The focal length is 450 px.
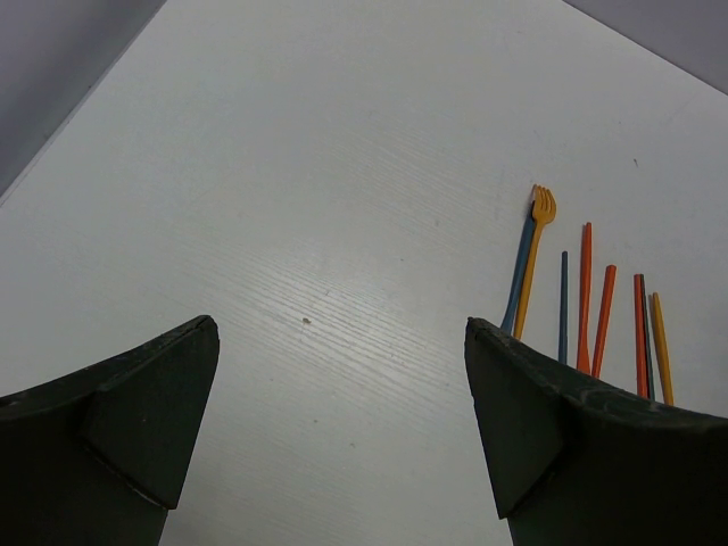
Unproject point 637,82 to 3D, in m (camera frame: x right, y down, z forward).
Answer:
(0.336, -0.232, 0.525)

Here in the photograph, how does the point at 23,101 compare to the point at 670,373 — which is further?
the point at 670,373

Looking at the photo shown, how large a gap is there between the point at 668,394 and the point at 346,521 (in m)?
0.324

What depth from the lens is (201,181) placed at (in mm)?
380

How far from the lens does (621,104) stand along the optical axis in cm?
51.0

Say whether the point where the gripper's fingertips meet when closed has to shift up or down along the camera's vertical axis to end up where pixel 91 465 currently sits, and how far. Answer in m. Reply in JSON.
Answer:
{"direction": "down", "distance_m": 0.017}

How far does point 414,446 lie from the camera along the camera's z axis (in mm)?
359

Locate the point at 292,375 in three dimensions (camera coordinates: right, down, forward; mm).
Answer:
(-49, 78, 353)

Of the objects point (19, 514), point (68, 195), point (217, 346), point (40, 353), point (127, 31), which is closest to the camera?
point (19, 514)

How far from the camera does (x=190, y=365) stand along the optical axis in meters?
0.125

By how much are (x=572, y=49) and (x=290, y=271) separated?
0.429 meters

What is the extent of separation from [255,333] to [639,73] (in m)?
0.541

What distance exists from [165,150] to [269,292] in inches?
6.00

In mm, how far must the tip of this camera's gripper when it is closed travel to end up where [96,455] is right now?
82

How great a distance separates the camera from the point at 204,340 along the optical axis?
0.447ft

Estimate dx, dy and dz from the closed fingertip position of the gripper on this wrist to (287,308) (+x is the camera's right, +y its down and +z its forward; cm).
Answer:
(-5.0, 0.9, 21.7)

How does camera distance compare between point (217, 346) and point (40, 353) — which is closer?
point (217, 346)

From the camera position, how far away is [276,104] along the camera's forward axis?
0.415 meters

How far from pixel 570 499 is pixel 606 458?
0.017 m

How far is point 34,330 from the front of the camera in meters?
0.323

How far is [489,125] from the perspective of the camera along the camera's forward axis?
460 millimetres

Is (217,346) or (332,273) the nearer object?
(217,346)

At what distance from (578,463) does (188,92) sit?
0.424m

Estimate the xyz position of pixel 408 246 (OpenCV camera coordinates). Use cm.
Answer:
(4.8, -2.8, 40.5)

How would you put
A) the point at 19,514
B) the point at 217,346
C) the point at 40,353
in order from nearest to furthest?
the point at 19,514
the point at 217,346
the point at 40,353

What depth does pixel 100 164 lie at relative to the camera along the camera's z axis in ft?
1.198

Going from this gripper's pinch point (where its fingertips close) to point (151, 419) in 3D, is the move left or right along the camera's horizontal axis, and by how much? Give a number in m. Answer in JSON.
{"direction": "left", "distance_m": 0.042}
